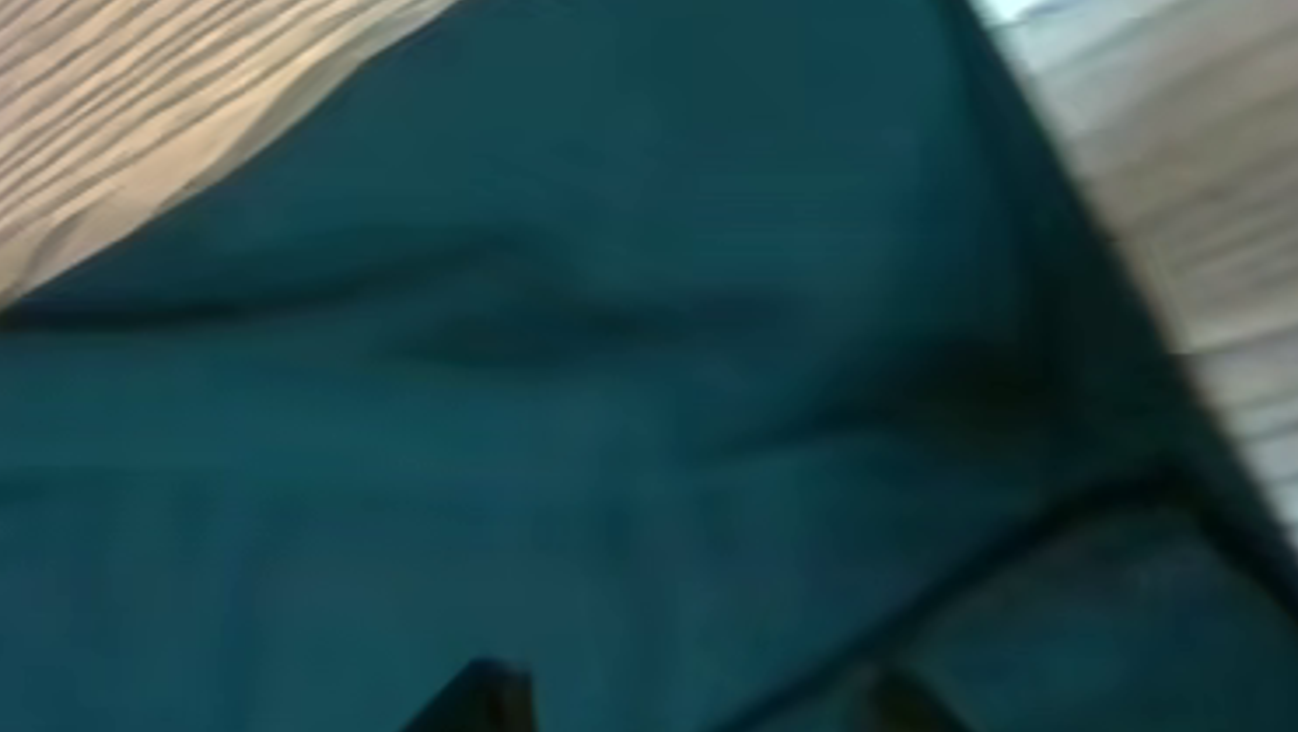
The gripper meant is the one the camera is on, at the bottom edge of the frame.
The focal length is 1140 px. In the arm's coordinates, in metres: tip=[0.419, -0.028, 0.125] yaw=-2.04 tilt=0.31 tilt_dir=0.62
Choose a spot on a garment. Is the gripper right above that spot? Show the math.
Garment: pixel (642, 334)
Going straight down, the gripper lands at: (877, 305)
Error right in the picture ~ -0.047 m
Error up in the picture ~ -0.011 m
Picture right, in the arm's axes = (cos(yaw), sin(yaw)) = (cos(-2.04), sin(-2.04)) = (-0.452, -0.892)
Picture up, in the arm's axes = (-sin(yaw), cos(yaw)) = (0.892, -0.452)
Move = error right * picture right + error up * picture up = -0.047 * (-0.452, -0.892) + (-0.011) * (0.892, -0.452) = (0.011, 0.047) m
Target = tip + move = (0.419, -0.028) + (0.011, 0.047) = (0.430, 0.019) m
Length of the move = sqrt(0.011**2 + 0.047**2) = 0.048 m
Lined up (within 0.02 m)? 0.048 >= 0.02, so no
